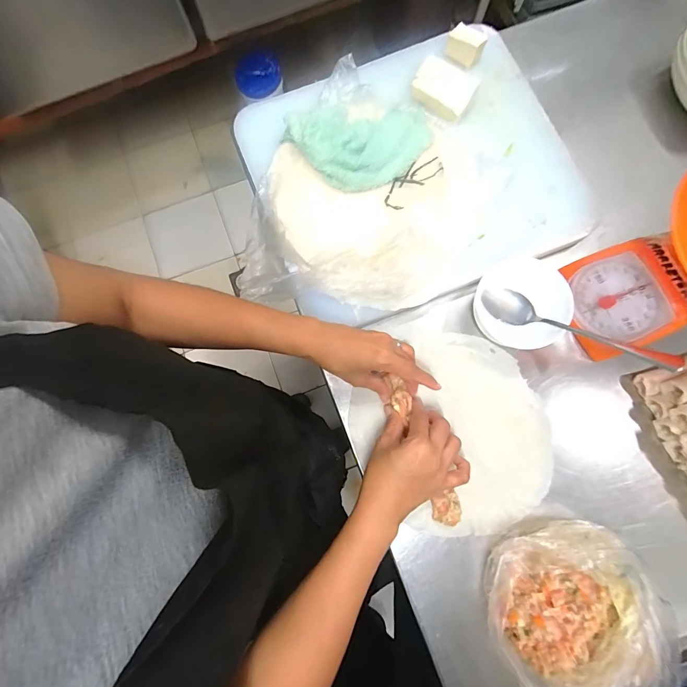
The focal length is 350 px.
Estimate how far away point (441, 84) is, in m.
0.435
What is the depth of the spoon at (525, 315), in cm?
38.3
